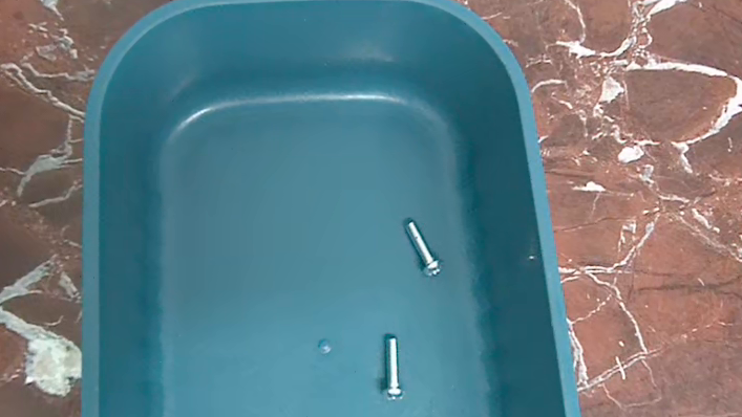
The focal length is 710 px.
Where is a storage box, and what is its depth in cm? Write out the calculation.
Pixel: (96, 261)
Opposite edges: (82, 408), (572, 347)
Span in the image = √((572 - 82)² + (408 - 347)²) = 494 px
Real span ≈ 16.7 cm
Depth = focal length × real span / span in the image = 710 × 16.7 / 494 = 24.0 cm
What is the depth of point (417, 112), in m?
0.329
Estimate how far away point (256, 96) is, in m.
0.319
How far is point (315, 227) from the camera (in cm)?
31.2
